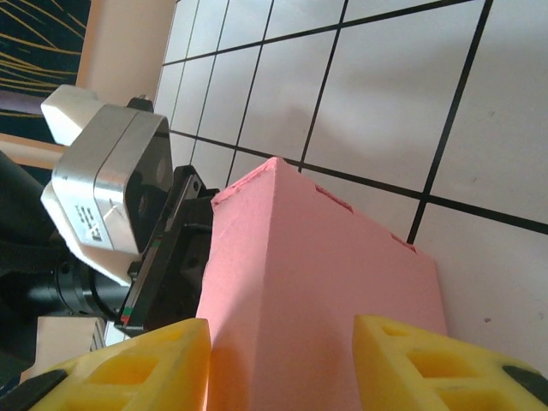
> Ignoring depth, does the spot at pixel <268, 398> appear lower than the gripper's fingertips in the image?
Yes.
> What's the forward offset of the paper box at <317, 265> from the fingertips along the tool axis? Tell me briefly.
Approx. 0.017 m.
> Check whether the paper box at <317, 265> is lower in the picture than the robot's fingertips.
No.
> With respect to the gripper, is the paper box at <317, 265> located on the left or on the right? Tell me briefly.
Right, I think.
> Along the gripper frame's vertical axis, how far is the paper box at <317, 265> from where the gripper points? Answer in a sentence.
You need 0.011 m up.
